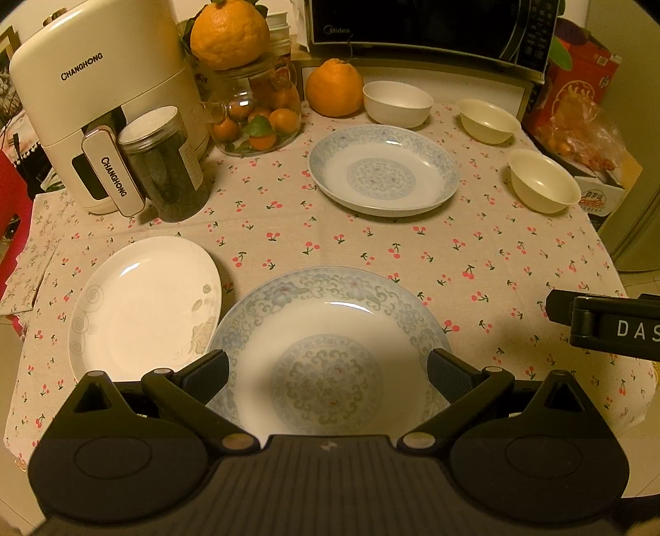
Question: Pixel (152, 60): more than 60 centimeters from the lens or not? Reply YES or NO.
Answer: NO

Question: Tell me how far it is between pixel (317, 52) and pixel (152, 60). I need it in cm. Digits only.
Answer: 33

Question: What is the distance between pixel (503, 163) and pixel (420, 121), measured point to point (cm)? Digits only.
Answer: 14

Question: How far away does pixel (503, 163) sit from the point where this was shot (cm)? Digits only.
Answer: 38

